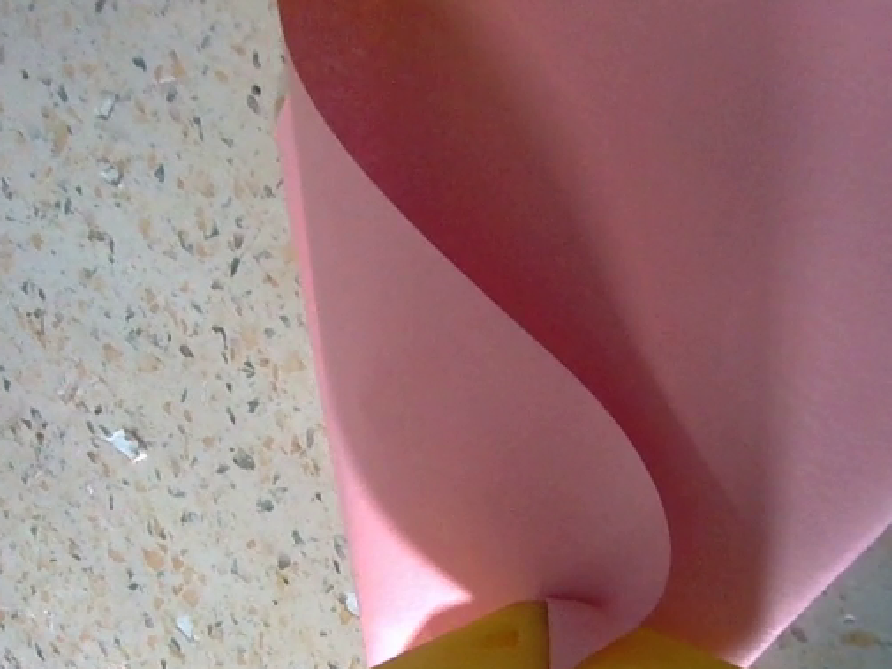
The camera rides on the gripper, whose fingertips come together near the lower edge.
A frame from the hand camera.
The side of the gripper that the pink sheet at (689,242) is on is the right.
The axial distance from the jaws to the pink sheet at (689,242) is 0.3in.
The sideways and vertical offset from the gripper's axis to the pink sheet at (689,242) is 0.6in to the right and 2.0in up.
